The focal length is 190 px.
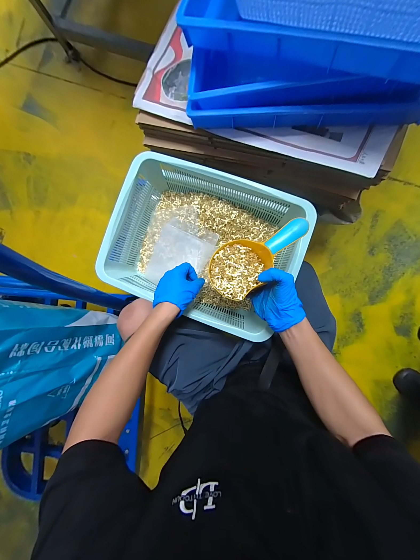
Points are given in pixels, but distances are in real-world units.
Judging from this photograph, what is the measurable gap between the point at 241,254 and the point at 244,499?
323 millimetres

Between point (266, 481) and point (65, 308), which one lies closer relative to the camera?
point (266, 481)

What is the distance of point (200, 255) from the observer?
1.567 feet

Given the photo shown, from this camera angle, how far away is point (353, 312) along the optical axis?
70.9 centimetres

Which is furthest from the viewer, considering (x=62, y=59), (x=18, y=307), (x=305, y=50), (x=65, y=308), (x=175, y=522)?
(x=62, y=59)

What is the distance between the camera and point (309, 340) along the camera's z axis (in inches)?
12.58

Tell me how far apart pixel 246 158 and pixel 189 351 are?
464 millimetres

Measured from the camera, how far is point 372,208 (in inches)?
27.91

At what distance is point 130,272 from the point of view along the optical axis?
1.717 ft

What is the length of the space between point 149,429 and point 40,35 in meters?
1.774

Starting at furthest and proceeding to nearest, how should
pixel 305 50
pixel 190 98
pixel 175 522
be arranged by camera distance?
pixel 190 98 > pixel 305 50 > pixel 175 522

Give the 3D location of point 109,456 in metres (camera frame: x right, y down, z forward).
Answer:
(-0.122, 0.215, 0.232)

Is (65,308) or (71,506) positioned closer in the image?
(71,506)

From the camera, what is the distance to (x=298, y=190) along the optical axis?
1.502 ft

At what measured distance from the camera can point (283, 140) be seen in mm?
384

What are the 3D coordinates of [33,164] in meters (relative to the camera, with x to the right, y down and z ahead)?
(-0.778, -0.508, 0.839)

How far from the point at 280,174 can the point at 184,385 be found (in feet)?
1.687

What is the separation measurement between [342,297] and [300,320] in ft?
1.715

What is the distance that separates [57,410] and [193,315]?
1.388 feet

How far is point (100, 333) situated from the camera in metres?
0.562

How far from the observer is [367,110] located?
0.326 meters

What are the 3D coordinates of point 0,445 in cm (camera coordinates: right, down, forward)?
(-42.0, 33.1, 38.1)

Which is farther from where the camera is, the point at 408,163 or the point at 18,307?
the point at 408,163
